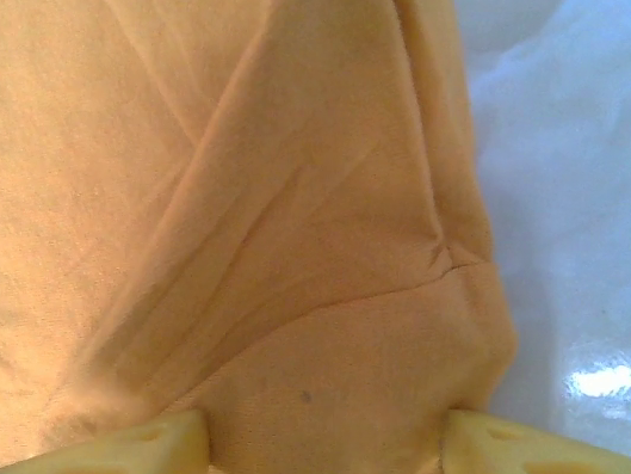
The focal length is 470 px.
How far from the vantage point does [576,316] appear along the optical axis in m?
0.085

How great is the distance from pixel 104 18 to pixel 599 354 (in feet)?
0.371

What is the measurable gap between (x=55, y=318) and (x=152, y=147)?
1.75 inches

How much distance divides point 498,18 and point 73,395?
112 mm

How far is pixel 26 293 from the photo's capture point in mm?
104

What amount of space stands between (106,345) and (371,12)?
81mm

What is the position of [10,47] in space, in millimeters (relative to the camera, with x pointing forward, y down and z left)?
(97, -38, 62)

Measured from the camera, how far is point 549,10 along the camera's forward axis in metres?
0.078

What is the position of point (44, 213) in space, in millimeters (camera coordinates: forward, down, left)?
(101, -5, 58)

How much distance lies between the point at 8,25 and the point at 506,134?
99mm

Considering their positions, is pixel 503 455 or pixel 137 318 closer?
pixel 503 455

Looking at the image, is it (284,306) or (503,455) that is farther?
(284,306)

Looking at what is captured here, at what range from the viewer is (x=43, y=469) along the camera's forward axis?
66 millimetres

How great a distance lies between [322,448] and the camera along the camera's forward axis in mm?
89

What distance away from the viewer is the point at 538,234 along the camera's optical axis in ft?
0.276

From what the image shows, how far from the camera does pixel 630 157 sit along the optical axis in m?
0.079

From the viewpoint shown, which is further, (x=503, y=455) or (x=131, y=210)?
(x=131, y=210)

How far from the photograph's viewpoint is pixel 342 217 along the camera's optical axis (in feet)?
0.288

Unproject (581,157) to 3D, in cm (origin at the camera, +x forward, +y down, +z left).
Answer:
(8.1, -1.4, -4.6)

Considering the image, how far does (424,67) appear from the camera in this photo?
0.263 ft

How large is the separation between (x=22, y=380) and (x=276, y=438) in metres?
0.063
